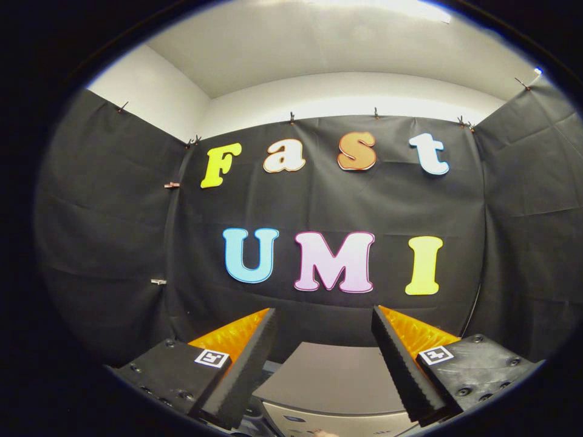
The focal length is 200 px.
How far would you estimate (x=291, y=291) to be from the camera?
854mm

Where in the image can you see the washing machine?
(332, 380)

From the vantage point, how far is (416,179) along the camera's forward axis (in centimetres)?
77.0

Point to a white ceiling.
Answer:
(325, 48)

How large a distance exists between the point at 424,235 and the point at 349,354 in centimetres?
62.1

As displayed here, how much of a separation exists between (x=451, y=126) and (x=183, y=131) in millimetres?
2686

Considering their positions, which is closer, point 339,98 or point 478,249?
point 478,249

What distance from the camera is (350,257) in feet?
2.632

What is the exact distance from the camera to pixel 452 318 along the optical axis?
55.2cm

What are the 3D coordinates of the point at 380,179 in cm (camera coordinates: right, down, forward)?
(40.4, -21.4, 83.8)

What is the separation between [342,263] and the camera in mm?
809

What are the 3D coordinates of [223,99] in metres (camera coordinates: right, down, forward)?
(-1.092, -1.977, 2.278)

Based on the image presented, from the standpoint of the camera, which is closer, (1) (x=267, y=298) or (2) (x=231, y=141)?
(1) (x=267, y=298)

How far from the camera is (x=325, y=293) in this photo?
0.800m

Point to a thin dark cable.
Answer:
(473, 309)

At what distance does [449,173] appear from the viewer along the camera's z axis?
2.331ft

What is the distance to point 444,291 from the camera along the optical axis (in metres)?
0.605

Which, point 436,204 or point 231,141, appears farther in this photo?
point 231,141

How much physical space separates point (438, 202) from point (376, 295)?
1.813ft

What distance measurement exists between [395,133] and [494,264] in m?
0.904
